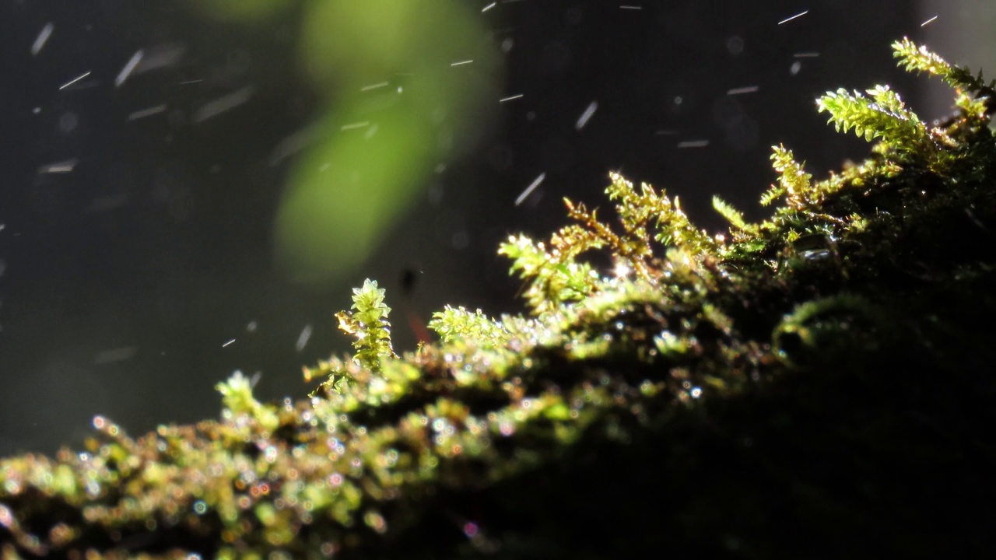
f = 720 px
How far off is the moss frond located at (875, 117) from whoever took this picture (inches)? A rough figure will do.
About 4 inches.

